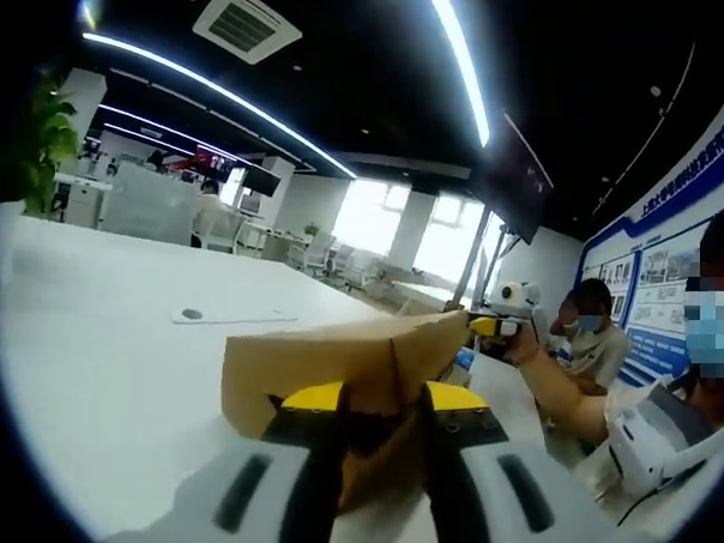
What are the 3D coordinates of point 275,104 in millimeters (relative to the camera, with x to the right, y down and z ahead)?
(-1386, -2554, 3115)

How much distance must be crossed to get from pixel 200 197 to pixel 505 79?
10.549 feet

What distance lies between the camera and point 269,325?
1.181 ft

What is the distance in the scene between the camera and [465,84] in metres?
1.832

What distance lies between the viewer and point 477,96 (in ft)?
6.337

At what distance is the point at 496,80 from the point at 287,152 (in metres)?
4.432

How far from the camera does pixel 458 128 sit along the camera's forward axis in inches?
106.82

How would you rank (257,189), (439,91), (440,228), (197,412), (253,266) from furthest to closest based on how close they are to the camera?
1. (440,228)
2. (257,189)
3. (439,91)
4. (253,266)
5. (197,412)

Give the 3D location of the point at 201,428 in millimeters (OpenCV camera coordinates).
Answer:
(-118, 111, 129)

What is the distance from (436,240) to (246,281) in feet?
15.032

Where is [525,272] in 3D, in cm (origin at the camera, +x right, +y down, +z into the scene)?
(285.3, 1.3, 376.2)

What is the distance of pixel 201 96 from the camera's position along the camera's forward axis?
2.785 metres

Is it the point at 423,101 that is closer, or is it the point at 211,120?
the point at 423,101

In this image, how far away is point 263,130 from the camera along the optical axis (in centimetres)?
399.8

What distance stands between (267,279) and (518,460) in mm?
656

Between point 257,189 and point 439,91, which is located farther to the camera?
point 257,189

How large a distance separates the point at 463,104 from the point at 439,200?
2.707 meters

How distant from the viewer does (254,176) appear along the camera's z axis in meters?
3.074

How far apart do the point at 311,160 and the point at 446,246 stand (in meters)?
3.428

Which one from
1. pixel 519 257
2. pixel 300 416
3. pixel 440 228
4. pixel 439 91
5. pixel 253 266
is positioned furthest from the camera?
pixel 440 228

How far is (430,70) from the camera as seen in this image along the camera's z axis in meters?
1.824

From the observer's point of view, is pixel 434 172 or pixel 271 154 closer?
pixel 434 172

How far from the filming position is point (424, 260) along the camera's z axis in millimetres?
4788
